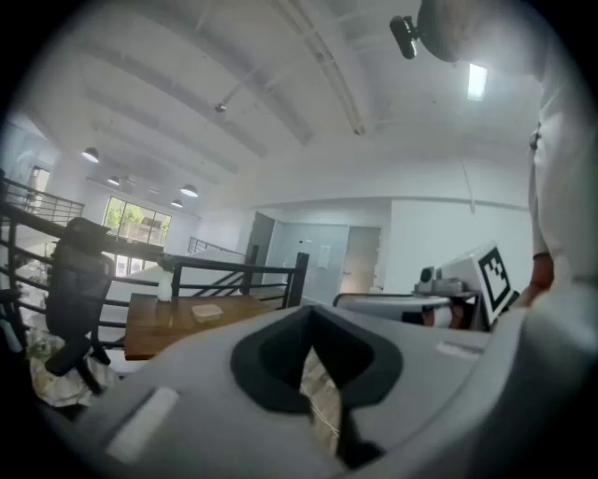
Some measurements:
Question: Of the spot at [268, 143] and the spot at [409, 187], which lies nearer to the camera?
Answer: spot at [409, 187]

Question: closer to camera: the spot at [367, 179] or the spot at [307, 247]?
Answer: spot at [367, 179]

Question: Give me the depth of the spot at [234, 266]. In feet, please. Just the number.
Answer: 4.4

Question: What is the depth value of the spot at [277, 243], in feet? Just the number.
Answer: 18.0

Question: need distance the spot at [283, 192] to the spot at [367, 179]
In feet, please. Just the number.
Answer: 5.6

